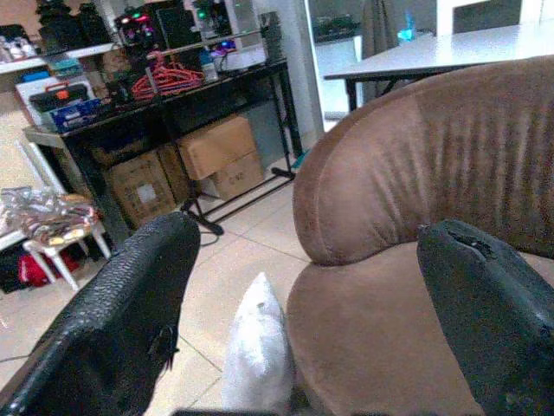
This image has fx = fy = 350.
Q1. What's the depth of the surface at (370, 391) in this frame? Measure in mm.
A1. 547

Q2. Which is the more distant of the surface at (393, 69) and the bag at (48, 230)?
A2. bag at (48, 230)

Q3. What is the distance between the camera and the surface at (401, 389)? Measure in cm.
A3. 53.1

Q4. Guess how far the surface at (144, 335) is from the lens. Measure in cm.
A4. 6.8

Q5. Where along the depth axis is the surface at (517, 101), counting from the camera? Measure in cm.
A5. 70.7

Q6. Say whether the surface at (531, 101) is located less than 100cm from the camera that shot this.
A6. yes

